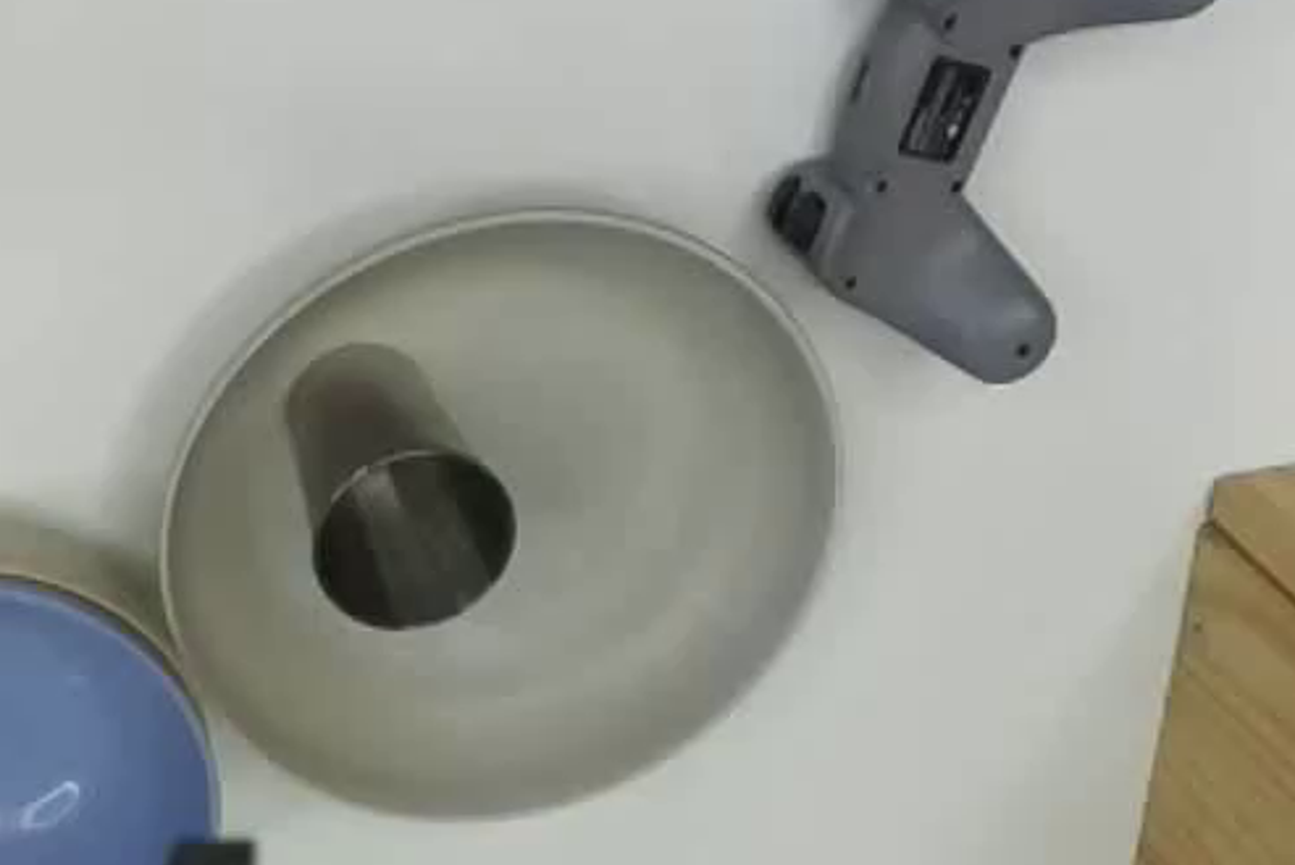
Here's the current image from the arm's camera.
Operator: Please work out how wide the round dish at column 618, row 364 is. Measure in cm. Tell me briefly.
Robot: 21.8 cm, roughly.
